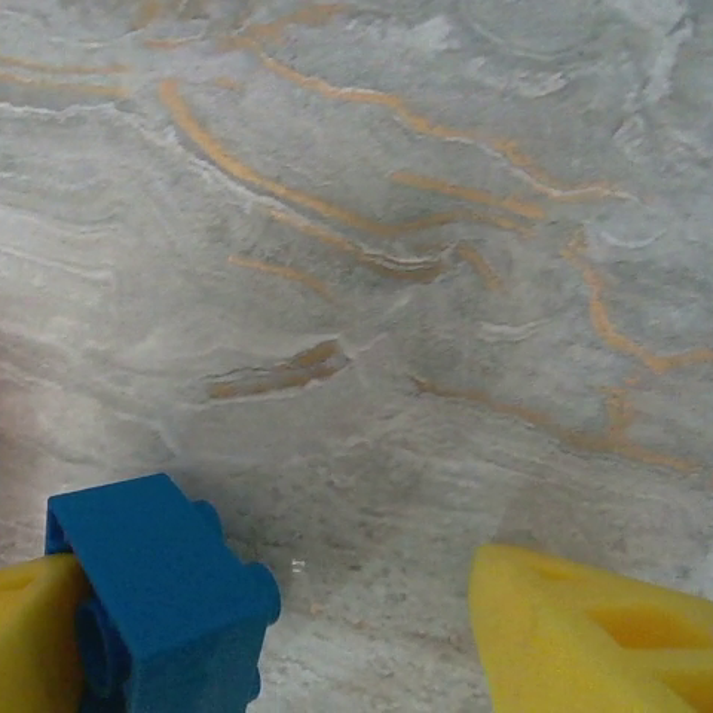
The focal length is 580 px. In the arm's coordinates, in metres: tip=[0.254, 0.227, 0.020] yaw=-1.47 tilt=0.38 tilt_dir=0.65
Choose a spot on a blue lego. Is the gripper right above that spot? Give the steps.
Blue lego: pixel (177, 615)
Where the gripper would land: (283, 576)
Offset right in the image ≈ -0.011 m
Offset up in the image ≈ 0.003 m
Image right, in the arm's axes = (cos(yaw), sin(yaw)) = (cos(-1.47), sin(-1.47)) = (0.101, -0.995)
Image up, in the arm's axes = (-sin(yaw), cos(yaw)) = (0.995, 0.101)
Move = offset right × image right + offset up × image up = -0.011 × (0.101, -0.995) + 0.003 × (0.995, 0.101) = (0.002, 0.011) m
Goal = tip + move = (0.254, 0.227) + (0.002, 0.011) = (0.256, 0.238) m
Length of the move = √(0.002² + 0.011²) = 0.011 m
Lined up (within 0.02 m)? 0.011 < 0.02, so yes
